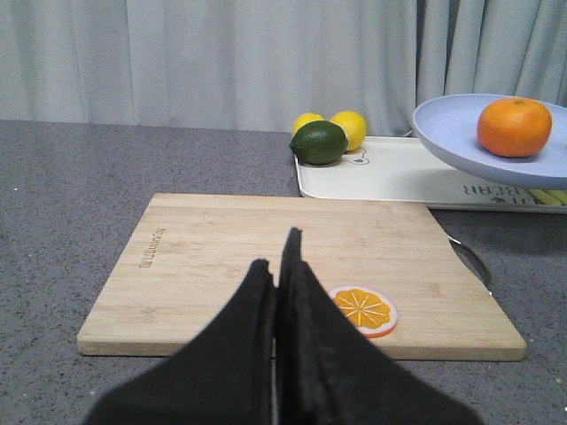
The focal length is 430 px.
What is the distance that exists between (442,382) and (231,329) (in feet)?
0.928

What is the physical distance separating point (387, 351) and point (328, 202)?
0.234 meters

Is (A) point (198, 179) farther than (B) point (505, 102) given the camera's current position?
Yes

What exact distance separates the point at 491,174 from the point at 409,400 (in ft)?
1.418

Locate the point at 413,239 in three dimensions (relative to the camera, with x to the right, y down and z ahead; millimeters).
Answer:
(136, 49, 460)

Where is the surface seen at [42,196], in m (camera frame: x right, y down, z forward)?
(-0.298, 0.004, 0.541)

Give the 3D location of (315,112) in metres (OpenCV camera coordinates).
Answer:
(0.060, -0.153, 0.828)

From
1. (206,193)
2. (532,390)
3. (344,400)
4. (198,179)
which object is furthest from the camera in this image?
(198,179)

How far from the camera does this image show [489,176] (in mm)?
448

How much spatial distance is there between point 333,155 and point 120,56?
415 mm

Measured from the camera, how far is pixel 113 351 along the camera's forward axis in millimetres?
315

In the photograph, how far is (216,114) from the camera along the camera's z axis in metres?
0.821

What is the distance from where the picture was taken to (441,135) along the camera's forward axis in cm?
54.3

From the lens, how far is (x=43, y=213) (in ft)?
1.646

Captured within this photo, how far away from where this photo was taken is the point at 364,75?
80.0 centimetres

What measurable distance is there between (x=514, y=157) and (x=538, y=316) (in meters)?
0.196

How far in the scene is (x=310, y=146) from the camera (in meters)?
0.648

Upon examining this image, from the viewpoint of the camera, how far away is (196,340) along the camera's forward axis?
77mm

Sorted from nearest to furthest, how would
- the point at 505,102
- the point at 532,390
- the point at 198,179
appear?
the point at 532,390 → the point at 505,102 → the point at 198,179

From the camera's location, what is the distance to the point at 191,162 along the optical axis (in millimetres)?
672

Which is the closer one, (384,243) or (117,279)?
(117,279)

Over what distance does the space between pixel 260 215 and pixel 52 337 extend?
9.19 inches
